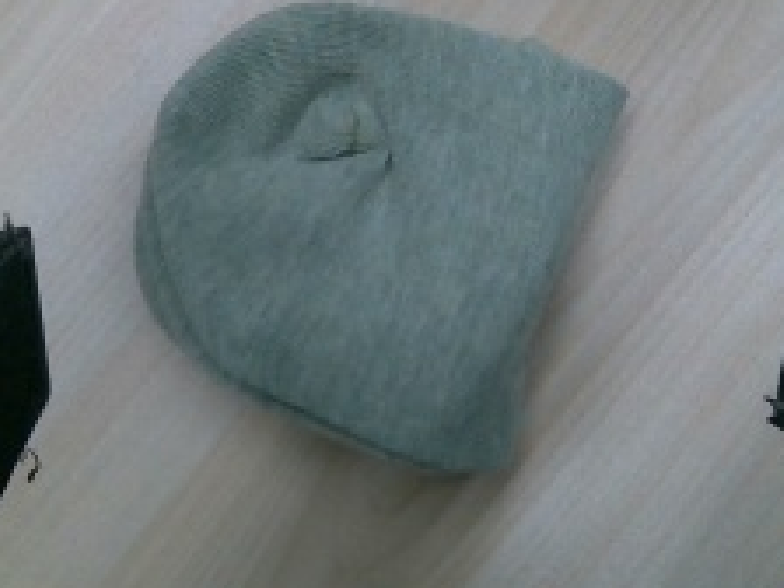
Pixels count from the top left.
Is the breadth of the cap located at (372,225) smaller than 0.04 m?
no
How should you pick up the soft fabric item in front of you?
Pinch a fold of the fabric gently and lift it slowly so it doesn't snag or stretch.
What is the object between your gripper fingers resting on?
A pale wood-grain surface
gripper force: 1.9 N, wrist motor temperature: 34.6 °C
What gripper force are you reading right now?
The gripper force reads 1.9 N.
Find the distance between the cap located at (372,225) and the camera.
about 0.14 m
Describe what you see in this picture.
A greyish-green knit beanie lies flat on a light wood-grain surface, with dark gripper parts visible at the left and right edges.
